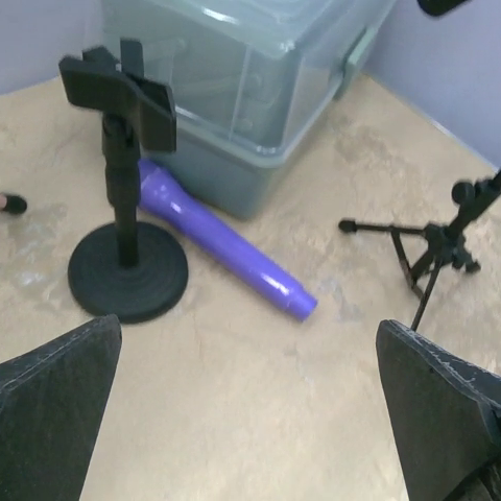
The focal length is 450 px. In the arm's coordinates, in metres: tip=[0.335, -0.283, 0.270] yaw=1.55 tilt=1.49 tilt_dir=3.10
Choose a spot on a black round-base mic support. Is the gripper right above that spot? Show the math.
Black round-base mic support: pixel (126, 273)
Going straight down, the gripper lands at: (196, 479)
Gap right in the image: about -0.080 m
Gap up in the image: about 0.163 m
Image right, in the arm's axes = (cos(yaw), sin(yaw)) = (cos(1.55), sin(1.55)) = (0.021, 1.000)
Image up, in the arm's axes = (-sin(yaw), cos(yaw)) = (-1.000, 0.021)
Move = gap right * image right + gap up * image up = -0.080 * (0.021, 1.000) + 0.163 * (-1.000, 0.021) = (-0.165, -0.077) m
Target = tip + move = (0.335, -0.283) + (-0.165, -0.077) = (0.170, -0.360) m
Length of the move = sqrt((-0.165)^2 + (-0.077)^2) = 0.182 m
Lined up (within 0.02 m)? 0.182 >= 0.02, so no
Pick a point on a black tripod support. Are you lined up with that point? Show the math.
Black tripod support: pixel (440, 238)
Going straight down, the gripper lands at: (196, 479)
Gap right in the image: about 0.203 m
Gap up in the image: about 0.195 m
Image right, in the arm's axes = (cos(yaw), sin(yaw)) = (cos(1.55), sin(1.55)) = (0.021, 1.000)
Image up, in the arm's axes = (-sin(yaw), cos(yaw)) = (-1.000, 0.021)
Move = gap right * image right + gap up * image up = 0.203 * (0.021, 1.000) + 0.195 * (-1.000, 0.021) = (-0.191, 0.207) m
Target = tip + move = (0.335, -0.283) + (-0.191, 0.207) = (0.144, -0.076) m
Length of the move = sqrt((-0.191)^2 + 0.207^2) = 0.282 m
Lined up (within 0.02 m)? 0.282 >= 0.02, so no
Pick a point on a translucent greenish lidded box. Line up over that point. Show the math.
Translucent greenish lidded box: pixel (260, 94)
Going straight down, the gripper lands at: (196, 479)
Gap right in the image: about 0.015 m
Gap up in the image: about 0.248 m
Image right, in the arm's axes = (cos(yaw), sin(yaw)) = (cos(1.55), sin(1.55)) = (0.021, 1.000)
Image up, in the arm's axes = (-sin(yaw), cos(yaw)) = (-1.000, 0.021)
Move = gap right * image right + gap up * image up = 0.015 * (0.021, 1.000) + 0.248 * (-1.000, 0.021) = (-0.248, 0.020) m
Target = tip + move = (0.335, -0.283) + (-0.248, 0.020) = (0.087, -0.263) m
Length of the move = sqrt((-0.248)^2 + 0.020^2) = 0.249 m
Lined up before the move (within 0.02 m)? 0.249 >= 0.02, so no
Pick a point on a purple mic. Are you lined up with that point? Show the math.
Purple mic: pixel (232, 247)
Going straight down, the gripper lands at: (196, 479)
Gap right in the image: about 0.013 m
Gap up in the image: about 0.196 m
Image right, in the arm's axes = (cos(yaw), sin(yaw)) = (cos(1.55), sin(1.55)) = (0.021, 1.000)
Image up, in the arm's axes = (-sin(yaw), cos(yaw)) = (-1.000, 0.021)
Move = gap right * image right + gap up * image up = 0.013 * (0.021, 1.000) + 0.196 * (-1.000, 0.021) = (-0.196, 0.017) m
Target = tip + move = (0.335, -0.283) + (-0.196, 0.017) = (0.139, -0.266) m
Length of the move = sqrt((-0.196)^2 + 0.017^2) = 0.197 m
Lined up (within 0.02 m)? 0.197 >= 0.02, so no
